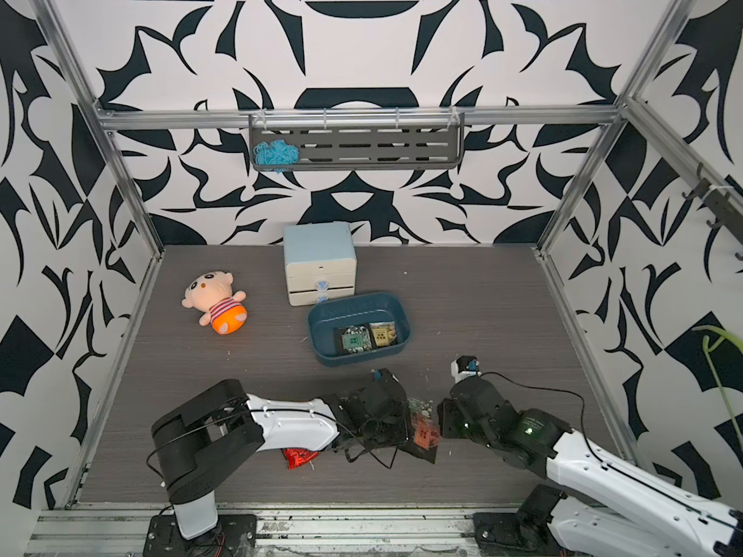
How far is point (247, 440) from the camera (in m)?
0.458
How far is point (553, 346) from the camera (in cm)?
103.1
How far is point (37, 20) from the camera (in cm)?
77.1
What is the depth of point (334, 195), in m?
1.138
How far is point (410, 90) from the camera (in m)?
0.912
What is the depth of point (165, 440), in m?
0.477
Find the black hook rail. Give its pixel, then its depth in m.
(734, 213), 0.652 m
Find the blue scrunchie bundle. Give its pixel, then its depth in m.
(279, 151), 0.925 m
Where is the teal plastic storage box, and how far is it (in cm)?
(367, 324), 104.2 cm
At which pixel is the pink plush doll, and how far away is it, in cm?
(213, 294), 102.0 cm
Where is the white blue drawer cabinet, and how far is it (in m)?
(321, 258), 0.986 m
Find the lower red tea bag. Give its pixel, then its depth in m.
(294, 457), 0.826 m
